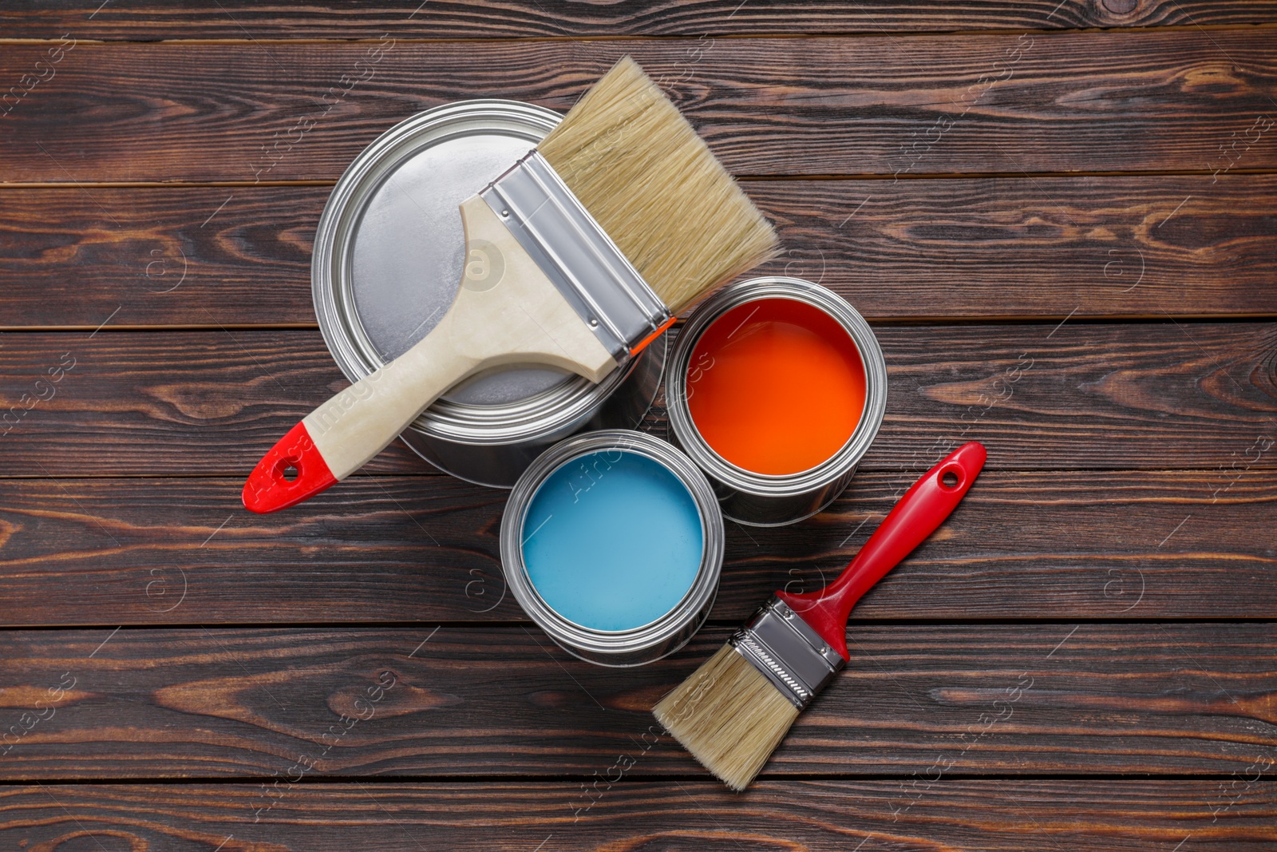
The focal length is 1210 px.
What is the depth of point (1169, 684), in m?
0.658
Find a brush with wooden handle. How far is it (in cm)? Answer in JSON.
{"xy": [551, 275], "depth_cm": 54.3}
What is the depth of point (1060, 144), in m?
0.690
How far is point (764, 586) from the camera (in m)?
0.664
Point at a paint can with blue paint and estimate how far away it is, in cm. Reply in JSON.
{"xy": [613, 547], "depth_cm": 60.6}
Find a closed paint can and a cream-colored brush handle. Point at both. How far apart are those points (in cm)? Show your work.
Closed paint can: pixel (421, 280), depth ≈ 57.6 cm
Cream-colored brush handle: pixel (436, 364), depth ≈ 53.6 cm
Offset across the image ≈ 4.4 cm
Depth offset = 57.6 − 53.6 = 4.0 cm
Straight-line distance = √(offset across the image² + depth offset²) = √(4.4² + 4.0²) = 5.9 cm
